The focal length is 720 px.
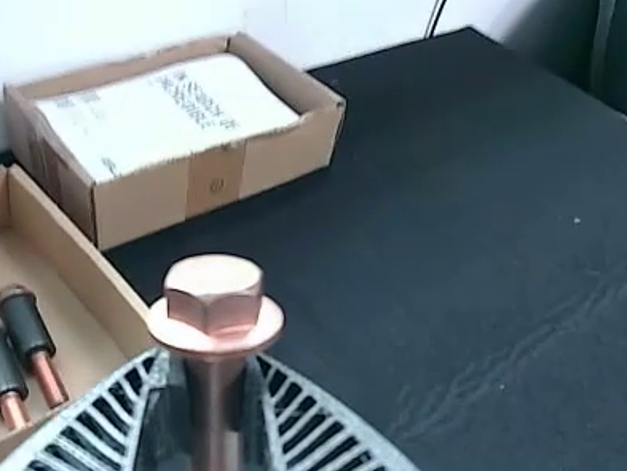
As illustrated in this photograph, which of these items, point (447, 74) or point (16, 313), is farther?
point (447, 74)

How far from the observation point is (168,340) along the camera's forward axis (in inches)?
4.66

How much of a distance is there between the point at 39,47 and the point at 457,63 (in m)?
0.42

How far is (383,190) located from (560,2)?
0.53 metres

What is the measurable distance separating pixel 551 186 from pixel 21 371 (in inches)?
16.96

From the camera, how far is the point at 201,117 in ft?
1.52

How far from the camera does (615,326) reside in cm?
47.9

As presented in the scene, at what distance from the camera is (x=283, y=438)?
0.10m

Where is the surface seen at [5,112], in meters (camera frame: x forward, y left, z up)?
(0.447, 0.192, 0.077)

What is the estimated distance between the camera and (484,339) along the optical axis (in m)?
0.44

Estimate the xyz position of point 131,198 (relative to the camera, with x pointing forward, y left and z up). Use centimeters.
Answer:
(40.3, 10.2, 2.1)

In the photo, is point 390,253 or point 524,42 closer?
point 390,253

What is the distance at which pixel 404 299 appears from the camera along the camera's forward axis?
0.45 meters

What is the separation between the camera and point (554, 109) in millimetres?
698

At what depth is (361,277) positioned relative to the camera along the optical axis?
451 millimetres

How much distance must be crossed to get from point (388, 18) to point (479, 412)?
0.42 m

